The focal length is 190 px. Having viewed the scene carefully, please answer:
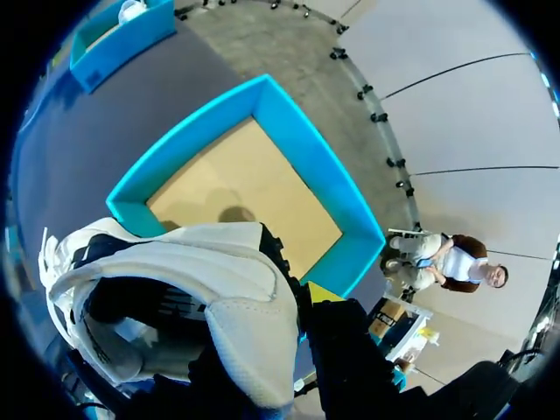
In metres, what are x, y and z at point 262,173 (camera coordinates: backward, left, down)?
(-0.367, 0.061, -0.085)

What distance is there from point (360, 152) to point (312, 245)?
1.330m

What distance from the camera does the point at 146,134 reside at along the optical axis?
0.875 ft

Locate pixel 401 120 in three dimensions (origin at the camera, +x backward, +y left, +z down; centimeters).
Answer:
(-136.4, -103.4, -90.6)

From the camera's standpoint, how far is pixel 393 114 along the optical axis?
4.588ft

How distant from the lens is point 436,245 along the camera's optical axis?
1.136 meters

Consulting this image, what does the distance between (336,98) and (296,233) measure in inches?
58.54

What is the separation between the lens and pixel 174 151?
0.225 metres

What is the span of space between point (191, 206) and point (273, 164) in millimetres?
188

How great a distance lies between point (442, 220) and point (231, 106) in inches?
82.37

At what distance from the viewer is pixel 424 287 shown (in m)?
1.097

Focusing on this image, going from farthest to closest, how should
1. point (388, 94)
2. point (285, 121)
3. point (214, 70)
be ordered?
point (388, 94) → point (214, 70) → point (285, 121)

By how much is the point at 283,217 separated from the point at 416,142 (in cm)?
167.9

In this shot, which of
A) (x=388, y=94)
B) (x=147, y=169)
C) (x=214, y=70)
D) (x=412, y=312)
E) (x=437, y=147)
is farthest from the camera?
(x=388, y=94)

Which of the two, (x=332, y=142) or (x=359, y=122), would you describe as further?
(x=359, y=122)

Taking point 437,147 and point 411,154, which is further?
point 411,154

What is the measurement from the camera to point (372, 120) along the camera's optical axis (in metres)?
1.535

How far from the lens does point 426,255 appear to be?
3.603ft

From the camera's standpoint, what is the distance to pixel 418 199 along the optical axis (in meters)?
1.676

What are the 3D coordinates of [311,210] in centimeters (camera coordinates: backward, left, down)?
(-41.4, -4.3, -1.1)

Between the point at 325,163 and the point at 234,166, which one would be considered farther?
the point at 234,166

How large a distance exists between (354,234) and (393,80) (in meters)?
1.671

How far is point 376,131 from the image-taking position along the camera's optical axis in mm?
1559
